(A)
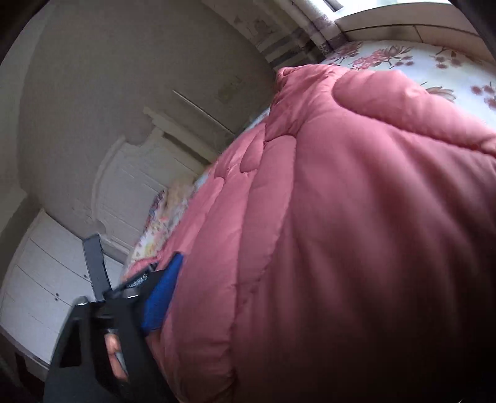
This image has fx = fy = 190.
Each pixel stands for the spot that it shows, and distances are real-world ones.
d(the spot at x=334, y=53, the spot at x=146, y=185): 135.4 centimeters.
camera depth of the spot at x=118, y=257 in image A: 185.2 centimeters.
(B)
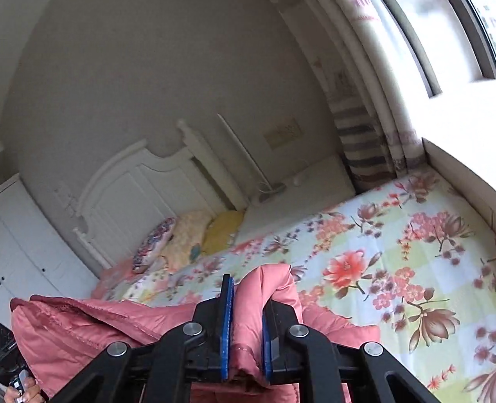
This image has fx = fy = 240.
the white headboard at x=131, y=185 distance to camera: 138.7 centimeters.
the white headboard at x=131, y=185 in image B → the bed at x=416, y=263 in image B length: 149.3 centimeters.
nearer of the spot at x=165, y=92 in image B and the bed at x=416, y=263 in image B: The bed at x=416, y=263 in image B.
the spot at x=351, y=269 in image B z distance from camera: 34.0 centimeters.
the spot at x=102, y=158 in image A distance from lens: 109.4 centimeters.
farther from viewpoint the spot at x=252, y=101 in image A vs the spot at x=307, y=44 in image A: The spot at x=252, y=101 in image A.
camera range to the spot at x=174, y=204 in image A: 103.8 centimeters.
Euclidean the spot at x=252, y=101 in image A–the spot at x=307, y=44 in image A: 58.3 centimeters.
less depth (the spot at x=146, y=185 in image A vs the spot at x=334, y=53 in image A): The spot at x=334, y=53 in image A.
